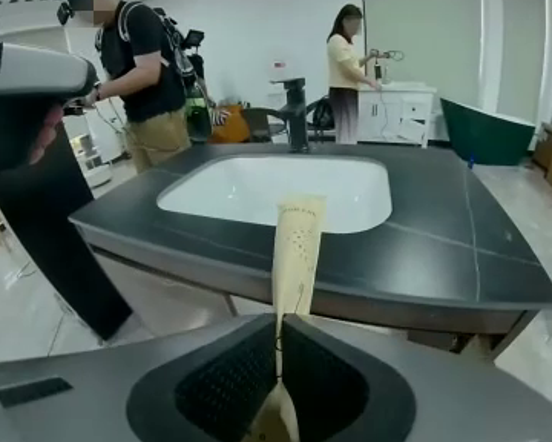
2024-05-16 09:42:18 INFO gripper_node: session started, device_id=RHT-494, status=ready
### Say how far the black countertop near (x=445, y=241) is from the surface at (x=482, y=158). Use cm. Roughly is fine.
279 cm

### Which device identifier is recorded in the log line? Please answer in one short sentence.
The device identifier recorded in the log line is RHT-494.

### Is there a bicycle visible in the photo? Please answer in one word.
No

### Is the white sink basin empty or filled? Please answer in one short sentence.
The white sink basin appears to be empty.

### Tell me the distance from the camera to the black countertop near (x=445, y=241). Use cm. Roughly is fine.
24 cm

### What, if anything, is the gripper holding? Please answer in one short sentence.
The gripper is holding a flat, pale yellow-beige packet.

### Let me check the distance from the surface at (x=368, y=275) to the surface at (x=390, y=89). Use cm. Roughly is fine.
259 cm

